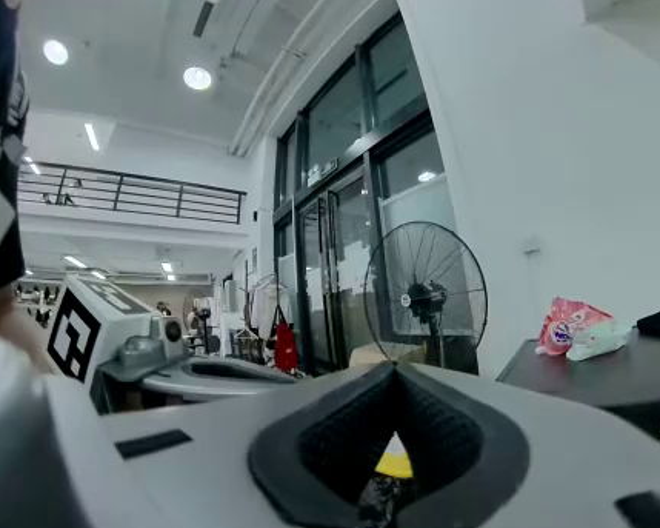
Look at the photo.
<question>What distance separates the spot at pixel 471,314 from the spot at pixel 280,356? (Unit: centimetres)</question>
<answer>232.0 cm.</answer>
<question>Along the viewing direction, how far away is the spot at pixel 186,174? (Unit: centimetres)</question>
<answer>461.2 cm.</answer>
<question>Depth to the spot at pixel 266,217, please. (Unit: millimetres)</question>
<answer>4267 mm.</answer>
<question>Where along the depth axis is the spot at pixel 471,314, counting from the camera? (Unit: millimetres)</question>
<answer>1199 mm.</answer>
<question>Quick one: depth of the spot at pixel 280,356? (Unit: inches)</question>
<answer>111.1 in.</answer>
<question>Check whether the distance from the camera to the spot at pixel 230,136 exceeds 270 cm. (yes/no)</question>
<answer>Yes.</answer>
